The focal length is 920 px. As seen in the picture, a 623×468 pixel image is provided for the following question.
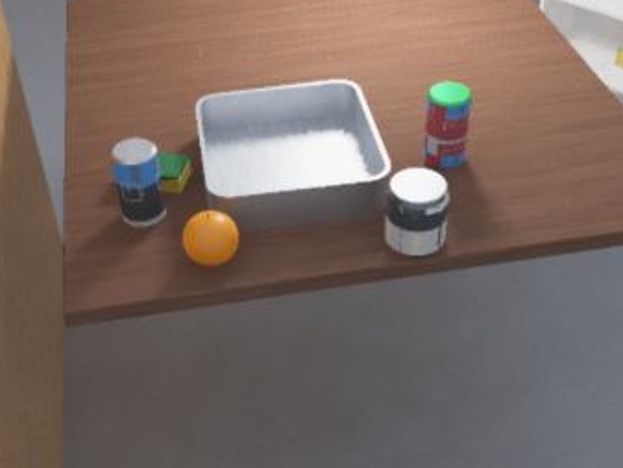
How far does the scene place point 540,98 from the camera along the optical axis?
64.04 inches

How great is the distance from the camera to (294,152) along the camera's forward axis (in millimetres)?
1513

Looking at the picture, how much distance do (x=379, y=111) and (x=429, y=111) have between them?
0.196 meters

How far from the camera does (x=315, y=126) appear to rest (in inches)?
61.86

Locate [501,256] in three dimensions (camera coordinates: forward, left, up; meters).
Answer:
(1.330, -0.273, -0.032)

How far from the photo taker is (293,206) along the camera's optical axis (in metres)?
1.350

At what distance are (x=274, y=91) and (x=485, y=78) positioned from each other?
1.314ft

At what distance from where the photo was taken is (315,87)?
156.0 centimetres

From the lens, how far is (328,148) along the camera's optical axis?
4.984 feet

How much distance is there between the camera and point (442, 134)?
1.428 meters

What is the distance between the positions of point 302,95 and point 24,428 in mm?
746

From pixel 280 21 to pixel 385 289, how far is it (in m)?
0.737

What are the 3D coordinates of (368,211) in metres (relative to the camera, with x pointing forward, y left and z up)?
(1.381, -0.086, 0.033)

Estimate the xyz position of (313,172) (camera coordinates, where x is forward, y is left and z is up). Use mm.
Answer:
(1468, -3, 97)

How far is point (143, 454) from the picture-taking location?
190.2 cm

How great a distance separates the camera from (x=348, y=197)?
1357 millimetres

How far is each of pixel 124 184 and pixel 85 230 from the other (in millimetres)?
110
